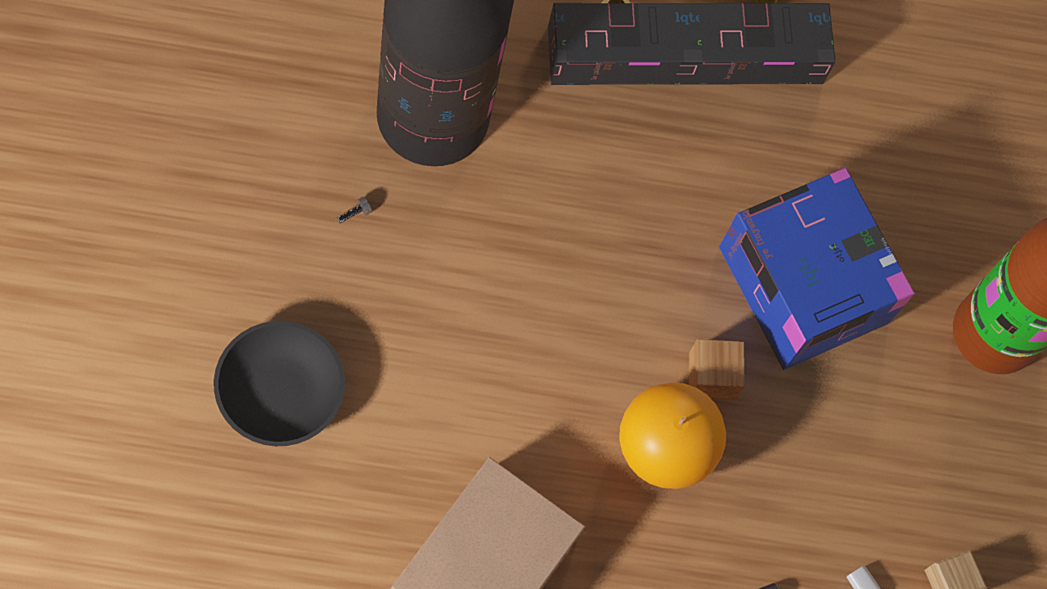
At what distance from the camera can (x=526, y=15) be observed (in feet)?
4.659

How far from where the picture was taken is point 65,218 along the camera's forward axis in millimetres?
1342

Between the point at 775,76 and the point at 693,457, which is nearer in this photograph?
the point at 693,457

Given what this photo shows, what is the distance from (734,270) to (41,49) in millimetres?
482

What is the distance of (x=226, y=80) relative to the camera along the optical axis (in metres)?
1.384

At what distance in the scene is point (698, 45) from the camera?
1384mm

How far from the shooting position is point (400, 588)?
1.246 metres

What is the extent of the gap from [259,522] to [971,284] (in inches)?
19.53

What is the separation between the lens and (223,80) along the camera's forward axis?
1384 mm

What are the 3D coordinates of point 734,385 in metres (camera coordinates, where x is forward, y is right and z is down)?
(1.318, 0.134, 0.058)

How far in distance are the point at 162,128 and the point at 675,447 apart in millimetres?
400

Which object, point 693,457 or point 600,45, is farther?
point 600,45

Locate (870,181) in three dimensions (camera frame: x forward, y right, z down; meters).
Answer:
(1.405, 0.235, -0.077)

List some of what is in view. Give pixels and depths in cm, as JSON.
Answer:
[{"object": "box", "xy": [689, 43], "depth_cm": 138.4}, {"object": "bolt", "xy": [357, 209], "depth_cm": 135.5}]

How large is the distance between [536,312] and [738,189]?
0.164 meters

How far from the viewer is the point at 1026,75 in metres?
1.442

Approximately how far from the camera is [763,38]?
1390 millimetres

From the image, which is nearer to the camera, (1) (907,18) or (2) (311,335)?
(2) (311,335)
